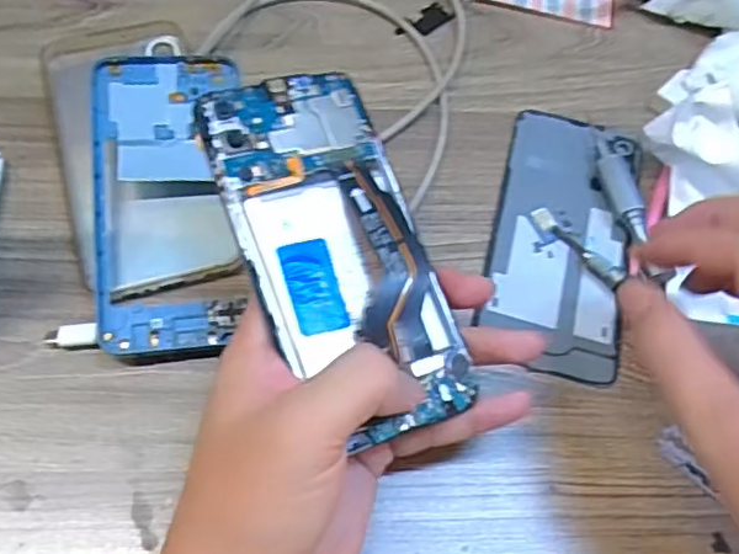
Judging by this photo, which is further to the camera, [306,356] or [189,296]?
[189,296]

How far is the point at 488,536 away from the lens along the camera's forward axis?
0.304 meters

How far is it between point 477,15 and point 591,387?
239 mm

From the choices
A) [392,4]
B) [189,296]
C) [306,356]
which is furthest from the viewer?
[392,4]

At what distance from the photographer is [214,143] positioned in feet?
0.908

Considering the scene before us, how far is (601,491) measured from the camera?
315mm

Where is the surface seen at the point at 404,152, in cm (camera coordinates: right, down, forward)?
(1.9, -6.8, 38.3)

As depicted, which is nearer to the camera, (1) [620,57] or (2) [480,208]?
(2) [480,208]

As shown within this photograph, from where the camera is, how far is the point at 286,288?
265 millimetres

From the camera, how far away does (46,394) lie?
0.306m

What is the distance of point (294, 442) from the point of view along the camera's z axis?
0.221 metres

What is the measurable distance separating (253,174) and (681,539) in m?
0.242

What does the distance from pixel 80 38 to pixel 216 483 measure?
0.276m

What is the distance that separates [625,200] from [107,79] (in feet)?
0.904

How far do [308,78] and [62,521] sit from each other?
21.3 cm

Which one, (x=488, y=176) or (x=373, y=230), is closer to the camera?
(x=373, y=230)

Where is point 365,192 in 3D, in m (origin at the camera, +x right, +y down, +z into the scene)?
(-0.002, -0.034, 0.283)

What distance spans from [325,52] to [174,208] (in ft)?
0.455

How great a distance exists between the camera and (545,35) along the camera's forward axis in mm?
438

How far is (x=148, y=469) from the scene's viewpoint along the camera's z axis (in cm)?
29.7

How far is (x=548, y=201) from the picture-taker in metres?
0.380

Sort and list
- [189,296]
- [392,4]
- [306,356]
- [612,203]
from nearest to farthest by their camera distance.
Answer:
1. [306,356]
2. [189,296]
3. [612,203]
4. [392,4]

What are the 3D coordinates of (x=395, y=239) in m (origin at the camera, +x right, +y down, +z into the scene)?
(0.010, -0.015, 0.275)
